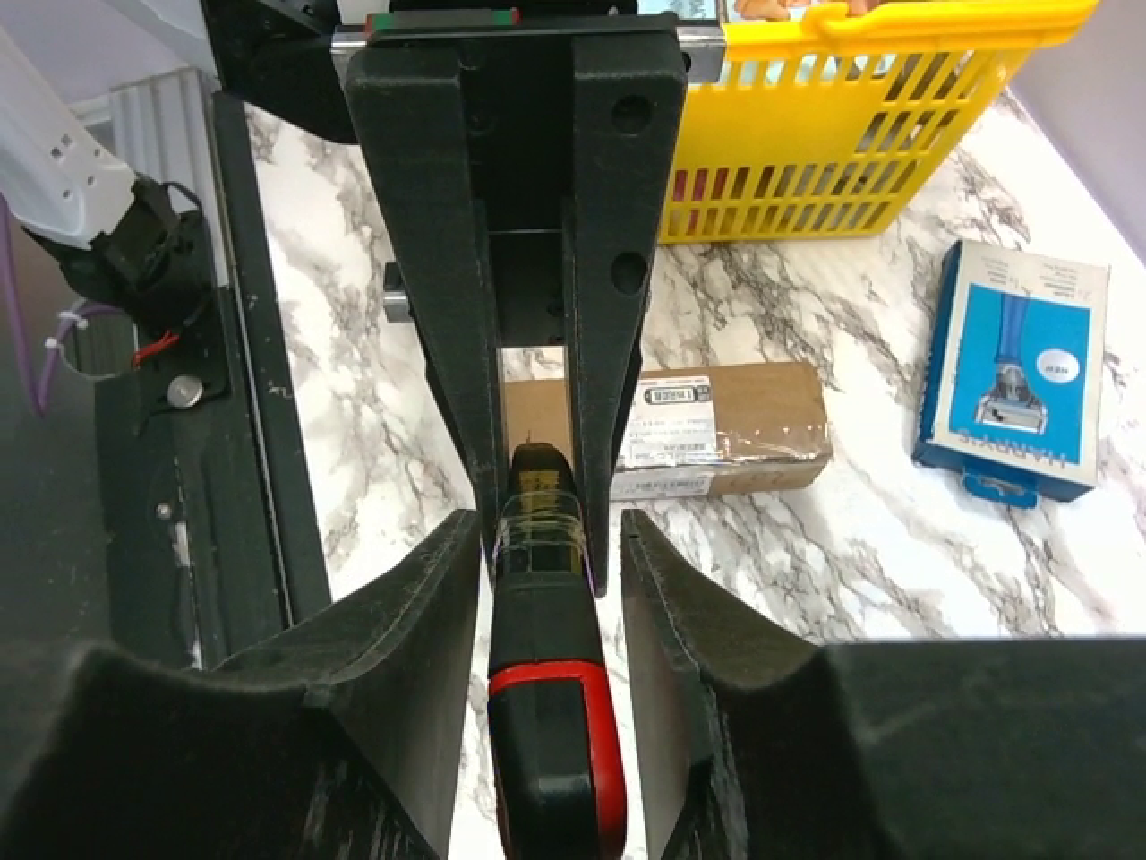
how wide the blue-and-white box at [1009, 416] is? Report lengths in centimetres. Approx. 12.1 centimetres
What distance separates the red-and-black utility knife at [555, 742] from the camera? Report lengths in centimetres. Approx. 9.1 centimetres
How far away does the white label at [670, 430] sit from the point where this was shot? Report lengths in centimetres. Approx. 47.1 centimetres
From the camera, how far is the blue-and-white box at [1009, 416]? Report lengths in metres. Approx. 0.515 metres
